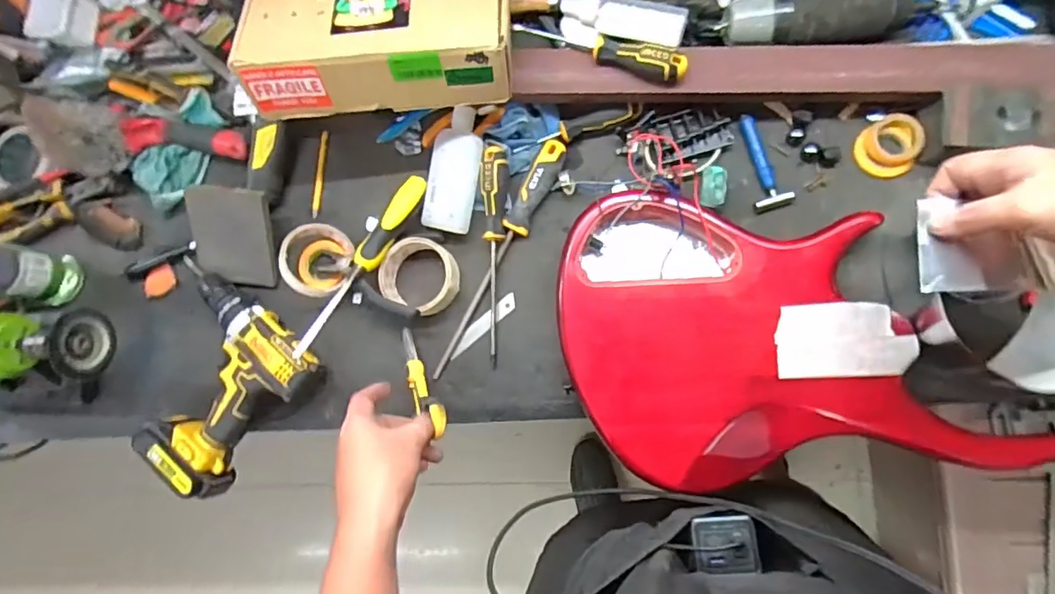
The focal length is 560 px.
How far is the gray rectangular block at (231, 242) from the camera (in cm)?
68.4
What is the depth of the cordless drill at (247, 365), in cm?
67.7
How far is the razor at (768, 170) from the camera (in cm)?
63.2
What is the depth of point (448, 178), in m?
0.641
